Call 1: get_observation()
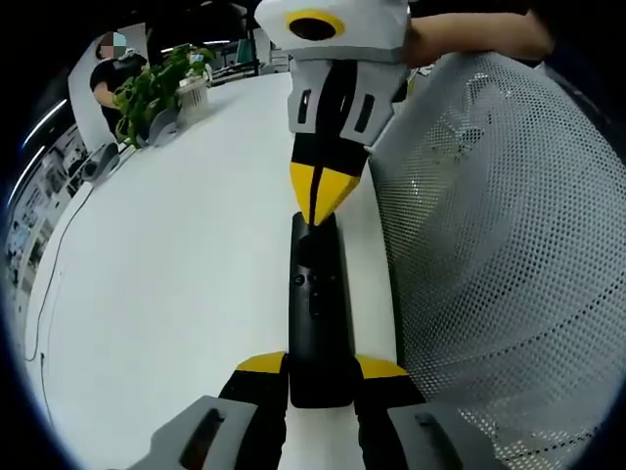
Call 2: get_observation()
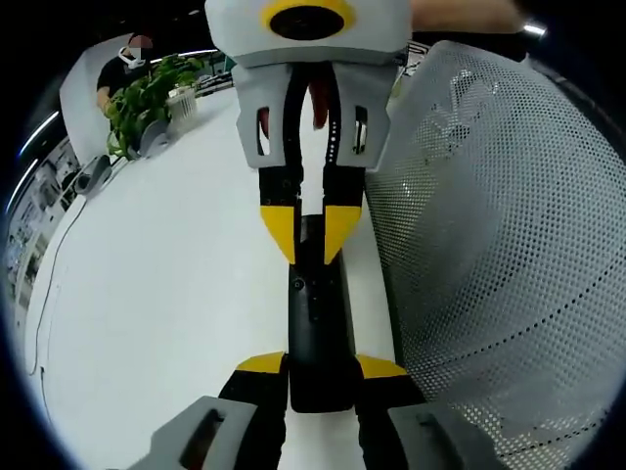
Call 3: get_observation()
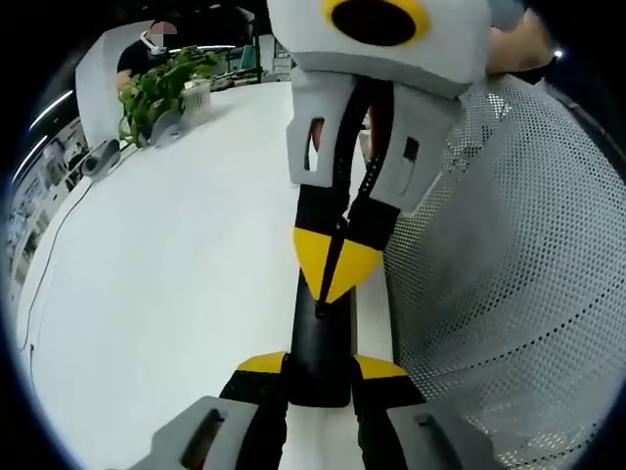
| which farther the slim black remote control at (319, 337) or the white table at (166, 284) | the white table |
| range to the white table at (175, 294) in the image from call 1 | 0.146 metres |
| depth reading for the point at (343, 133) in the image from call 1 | 0.115 metres |
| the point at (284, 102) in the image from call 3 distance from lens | 0.539 metres |
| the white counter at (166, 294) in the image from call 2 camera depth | 0.147 metres |
